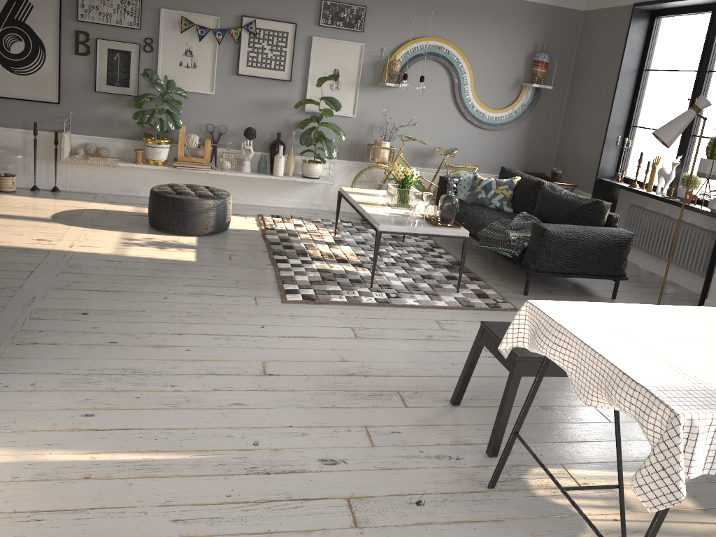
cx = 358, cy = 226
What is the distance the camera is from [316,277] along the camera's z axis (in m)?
4.66

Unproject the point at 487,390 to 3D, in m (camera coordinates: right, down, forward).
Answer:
(0.68, 0.87, 3.28)

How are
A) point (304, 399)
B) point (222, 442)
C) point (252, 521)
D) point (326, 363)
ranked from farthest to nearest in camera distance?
point (326, 363) > point (304, 399) > point (222, 442) > point (252, 521)

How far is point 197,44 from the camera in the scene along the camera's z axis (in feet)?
21.0

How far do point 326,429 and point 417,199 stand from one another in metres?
2.35

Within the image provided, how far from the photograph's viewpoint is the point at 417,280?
4942mm

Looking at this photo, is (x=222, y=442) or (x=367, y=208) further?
(x=367, y=208)

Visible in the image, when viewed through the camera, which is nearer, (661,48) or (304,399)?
(304,399)

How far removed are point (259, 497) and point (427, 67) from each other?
5662mm

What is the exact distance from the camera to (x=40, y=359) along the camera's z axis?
3.01 meters

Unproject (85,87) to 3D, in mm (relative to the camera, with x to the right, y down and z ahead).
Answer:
(-2766, -1406, 6283)

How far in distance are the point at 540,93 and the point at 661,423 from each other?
627cm

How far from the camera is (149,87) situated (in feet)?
21.1

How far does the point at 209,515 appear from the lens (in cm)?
211

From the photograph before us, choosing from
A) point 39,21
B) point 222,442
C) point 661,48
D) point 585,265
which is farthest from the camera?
point 661,48

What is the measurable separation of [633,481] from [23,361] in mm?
2681

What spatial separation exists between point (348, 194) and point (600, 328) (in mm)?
3551

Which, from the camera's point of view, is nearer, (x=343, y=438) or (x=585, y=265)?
(x=343, y=438)

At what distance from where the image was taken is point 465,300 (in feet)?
15.1

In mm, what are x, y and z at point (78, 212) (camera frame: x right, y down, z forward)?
(-2563, -122, 5677)

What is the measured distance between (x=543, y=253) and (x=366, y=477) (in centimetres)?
291

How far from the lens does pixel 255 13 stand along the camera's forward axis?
6.47m

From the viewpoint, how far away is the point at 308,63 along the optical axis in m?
6.72
